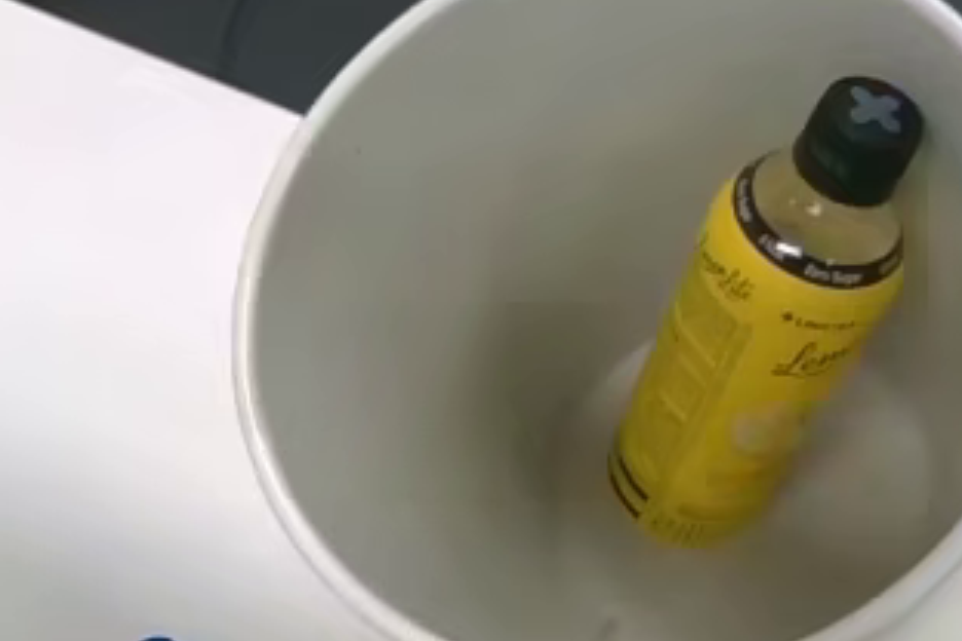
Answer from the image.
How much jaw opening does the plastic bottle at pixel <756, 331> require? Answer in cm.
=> I'd put it at 5.9 cm.
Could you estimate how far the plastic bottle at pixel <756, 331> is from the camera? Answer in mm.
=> It's about 364 mm away.
